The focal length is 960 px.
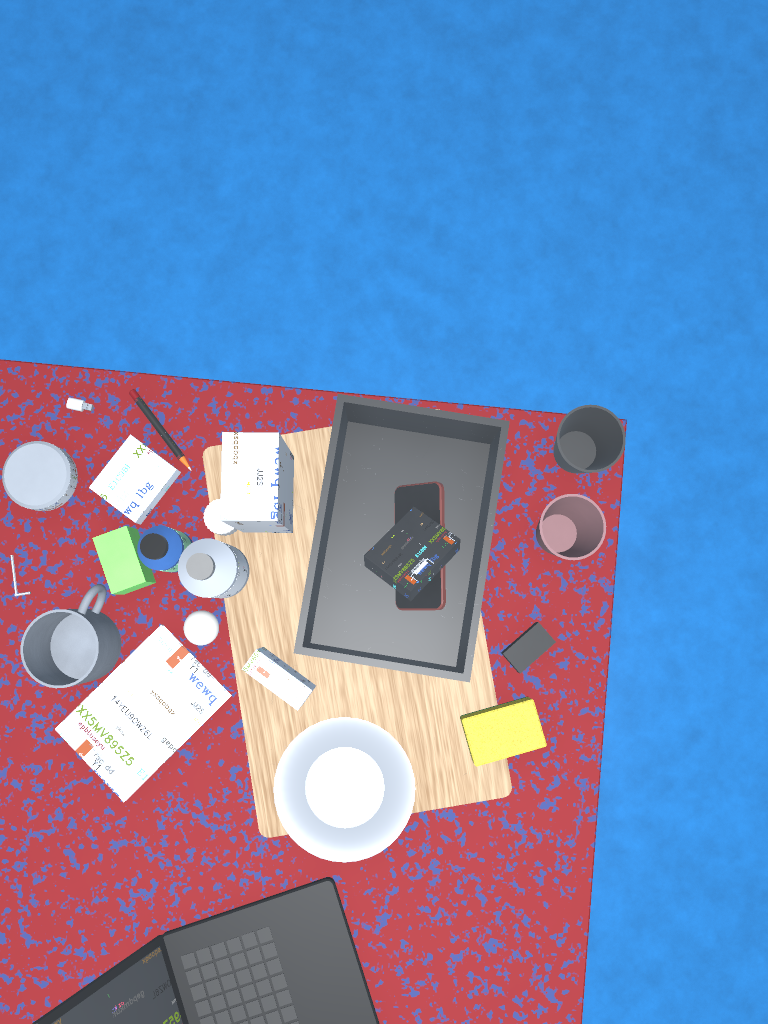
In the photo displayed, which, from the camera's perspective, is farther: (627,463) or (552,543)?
(627,463)

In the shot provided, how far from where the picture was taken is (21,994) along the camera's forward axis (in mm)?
1154

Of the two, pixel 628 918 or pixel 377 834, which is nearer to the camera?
pixel 377 834

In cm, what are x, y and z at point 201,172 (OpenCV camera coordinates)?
(-42.2, -78.5, 221.6)

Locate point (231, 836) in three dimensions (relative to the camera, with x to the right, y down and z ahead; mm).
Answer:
(-187, 397, 1172)

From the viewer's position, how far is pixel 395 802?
1164mm

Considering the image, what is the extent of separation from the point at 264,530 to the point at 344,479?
12.2 centimetres

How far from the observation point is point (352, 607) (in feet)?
3.920

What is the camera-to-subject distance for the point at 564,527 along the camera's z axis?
3.948 feet

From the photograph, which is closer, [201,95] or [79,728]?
[79,728]

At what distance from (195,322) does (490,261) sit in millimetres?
688

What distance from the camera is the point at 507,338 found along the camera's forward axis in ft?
7.139

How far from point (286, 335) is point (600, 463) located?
46.07 inches

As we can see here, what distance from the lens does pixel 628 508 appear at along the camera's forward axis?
213.7 centimetres

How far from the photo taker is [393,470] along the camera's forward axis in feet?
3.975

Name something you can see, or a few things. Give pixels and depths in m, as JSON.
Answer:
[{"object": "box", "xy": [279, 677], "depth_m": 1.124}, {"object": "plate", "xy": [344, 789], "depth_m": 1.172}]

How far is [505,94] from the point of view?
2.233 meters

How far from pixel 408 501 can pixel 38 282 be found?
4.681ft
